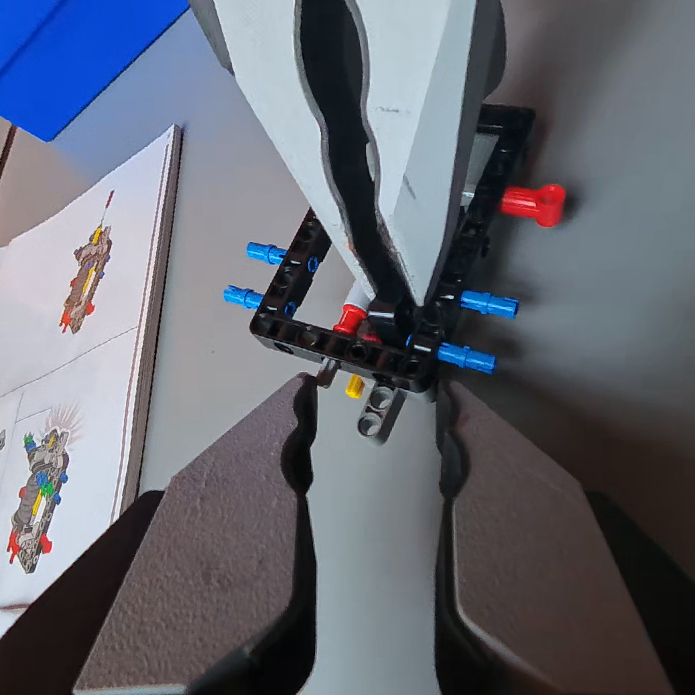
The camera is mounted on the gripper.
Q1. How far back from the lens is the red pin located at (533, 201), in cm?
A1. 15.4 centimetres

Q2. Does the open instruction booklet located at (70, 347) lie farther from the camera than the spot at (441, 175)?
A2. yep

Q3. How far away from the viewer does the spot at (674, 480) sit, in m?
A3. 0.116 metres

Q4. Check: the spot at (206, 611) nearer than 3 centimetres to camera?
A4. nope

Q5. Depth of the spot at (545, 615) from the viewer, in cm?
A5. 6.6 centimetres

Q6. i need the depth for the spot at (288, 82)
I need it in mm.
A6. 135 millimetres

